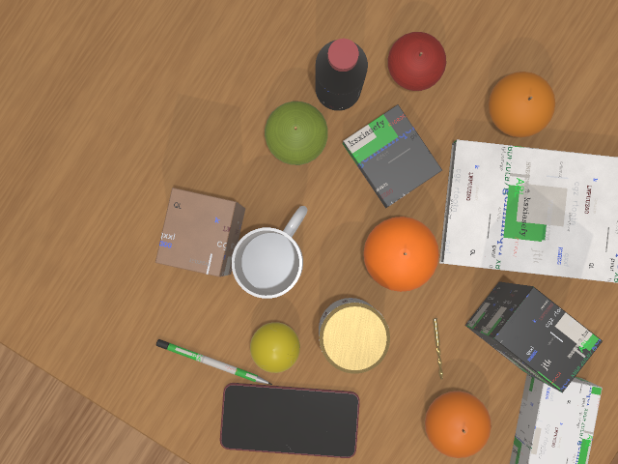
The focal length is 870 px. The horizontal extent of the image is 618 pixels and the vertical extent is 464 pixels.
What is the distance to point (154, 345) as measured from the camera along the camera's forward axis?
101.8 centimetres

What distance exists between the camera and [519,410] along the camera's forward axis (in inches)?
39.85

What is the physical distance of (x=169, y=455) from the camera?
1837 millimetres

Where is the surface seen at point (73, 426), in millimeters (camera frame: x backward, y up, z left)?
(-1840, -410, 495)

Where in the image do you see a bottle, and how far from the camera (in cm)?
(340, 73), 87.6 cm

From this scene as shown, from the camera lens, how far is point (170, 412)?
1015 millimetres

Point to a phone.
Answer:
[290, 420]

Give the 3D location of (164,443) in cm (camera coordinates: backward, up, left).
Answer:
(-101.4, -24.5, 16.8)

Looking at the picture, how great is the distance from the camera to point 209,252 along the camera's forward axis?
0.893 m

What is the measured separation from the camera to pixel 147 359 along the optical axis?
1017 mm

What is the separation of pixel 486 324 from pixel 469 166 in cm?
18.3

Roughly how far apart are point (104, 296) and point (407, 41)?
454 millimetres

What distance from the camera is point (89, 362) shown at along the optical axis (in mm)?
1017

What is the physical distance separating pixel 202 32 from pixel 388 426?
50.9 cm

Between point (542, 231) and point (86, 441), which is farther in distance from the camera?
point (86, 441)

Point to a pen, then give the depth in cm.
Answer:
[210, 362], 100.8 cm

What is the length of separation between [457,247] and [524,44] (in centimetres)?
25.5

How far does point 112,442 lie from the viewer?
183.9 cm

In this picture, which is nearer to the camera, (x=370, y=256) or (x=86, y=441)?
(x=370, y=256)

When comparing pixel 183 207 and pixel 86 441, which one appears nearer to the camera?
pixel 183 207
